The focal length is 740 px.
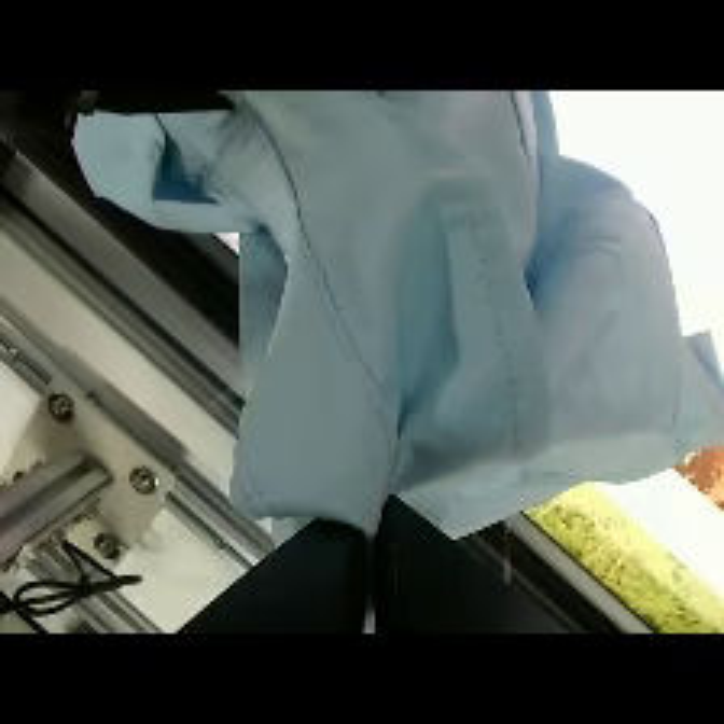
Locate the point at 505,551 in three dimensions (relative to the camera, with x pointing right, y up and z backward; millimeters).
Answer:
(111, -87, -434)

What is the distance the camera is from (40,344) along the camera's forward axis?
46.5 centimetres

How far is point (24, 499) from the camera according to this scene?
1.364 feet

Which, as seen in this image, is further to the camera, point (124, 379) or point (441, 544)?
point (124, 379)

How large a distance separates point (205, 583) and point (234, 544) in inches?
1.64

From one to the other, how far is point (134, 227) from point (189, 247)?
0.119ft

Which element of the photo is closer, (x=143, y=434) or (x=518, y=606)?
(x=518, y=606)

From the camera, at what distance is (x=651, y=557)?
16.19 inches

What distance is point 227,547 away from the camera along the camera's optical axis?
1.530ft

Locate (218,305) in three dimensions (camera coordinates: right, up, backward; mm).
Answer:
(-57, 57, -432)

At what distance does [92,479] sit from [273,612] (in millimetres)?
372

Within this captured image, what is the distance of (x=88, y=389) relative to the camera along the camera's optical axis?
462mm

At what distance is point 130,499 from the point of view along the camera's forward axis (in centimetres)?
46.2

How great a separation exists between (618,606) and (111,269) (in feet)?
1.168

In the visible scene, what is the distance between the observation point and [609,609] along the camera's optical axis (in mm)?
430

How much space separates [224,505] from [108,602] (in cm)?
13.0

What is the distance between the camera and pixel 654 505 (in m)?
0.398

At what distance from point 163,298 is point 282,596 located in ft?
1.154

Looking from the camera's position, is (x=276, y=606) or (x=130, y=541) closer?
(x=276, y=606)

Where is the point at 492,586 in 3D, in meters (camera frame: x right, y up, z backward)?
(0.028, -0.029, -0.117)

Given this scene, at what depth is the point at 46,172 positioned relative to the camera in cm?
43.3
